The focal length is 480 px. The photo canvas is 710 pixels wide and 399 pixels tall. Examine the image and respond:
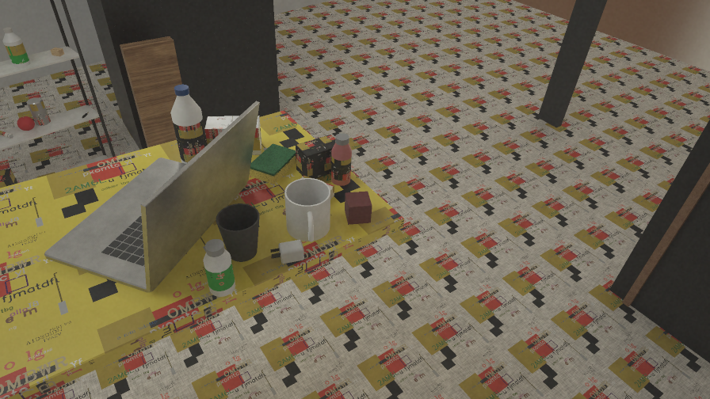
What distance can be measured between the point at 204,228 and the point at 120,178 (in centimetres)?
29.1

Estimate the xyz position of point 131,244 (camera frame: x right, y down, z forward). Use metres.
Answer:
(-0.427, 0.086, 0.911)

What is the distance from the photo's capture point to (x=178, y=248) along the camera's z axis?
34.18 inches

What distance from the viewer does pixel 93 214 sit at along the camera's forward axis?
972 mm

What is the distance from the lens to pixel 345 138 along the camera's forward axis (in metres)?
1.042

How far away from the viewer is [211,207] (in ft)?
3.076

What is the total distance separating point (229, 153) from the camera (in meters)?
0.909

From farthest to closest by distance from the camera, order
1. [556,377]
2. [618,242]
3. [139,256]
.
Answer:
[618,242], [556,377], [139,256]

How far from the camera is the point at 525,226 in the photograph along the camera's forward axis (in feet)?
7.906

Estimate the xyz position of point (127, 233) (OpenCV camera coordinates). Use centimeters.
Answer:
(-44.5, 6.7, 93.1)

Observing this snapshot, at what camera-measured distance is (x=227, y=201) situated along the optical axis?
1010 millimetres

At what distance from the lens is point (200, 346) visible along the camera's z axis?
1.794 metres

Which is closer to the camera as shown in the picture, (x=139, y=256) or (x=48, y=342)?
(x=48, y=342)

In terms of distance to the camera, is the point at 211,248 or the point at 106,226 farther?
the point at 106,226

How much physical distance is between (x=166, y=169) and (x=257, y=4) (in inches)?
71.02

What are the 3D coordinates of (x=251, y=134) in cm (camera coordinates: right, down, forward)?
(-21.3, -13.4, 97.9)

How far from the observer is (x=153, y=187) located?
3.438 ft

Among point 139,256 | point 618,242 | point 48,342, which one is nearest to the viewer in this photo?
point 48,342

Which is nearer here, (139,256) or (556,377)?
(139,256)

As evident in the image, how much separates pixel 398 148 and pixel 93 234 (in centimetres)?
217.1

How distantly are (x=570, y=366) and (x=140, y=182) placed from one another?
5.360 ft

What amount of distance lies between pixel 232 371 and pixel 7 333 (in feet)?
3.436

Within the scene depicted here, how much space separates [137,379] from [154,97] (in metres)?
1.319
